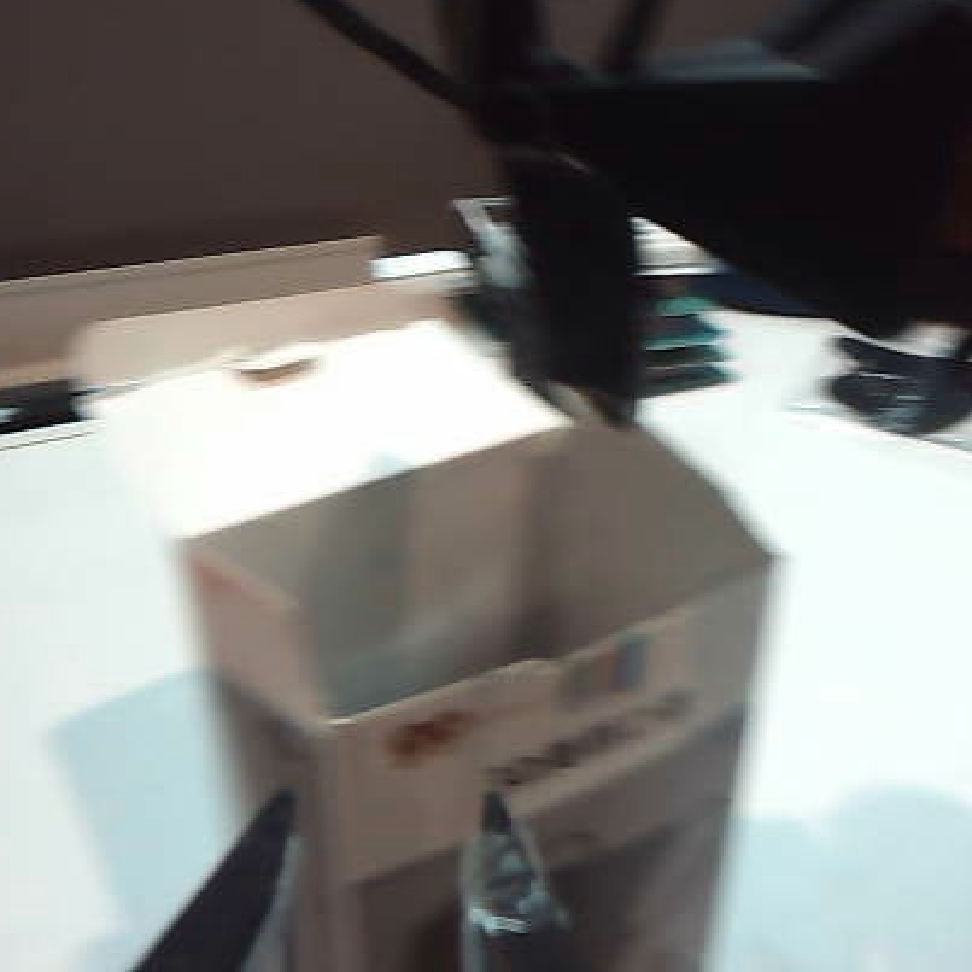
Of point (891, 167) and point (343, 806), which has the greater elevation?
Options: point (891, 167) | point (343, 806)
point (891, 167)
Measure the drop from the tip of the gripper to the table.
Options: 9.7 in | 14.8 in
9.7 in
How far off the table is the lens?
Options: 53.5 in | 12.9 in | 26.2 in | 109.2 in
12.9 in
